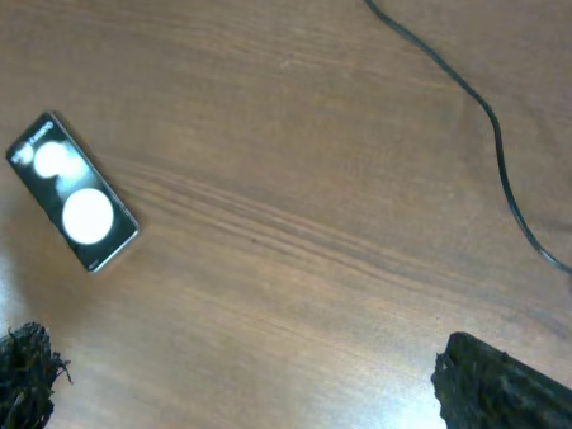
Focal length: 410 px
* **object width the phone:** 7.2 centimeters
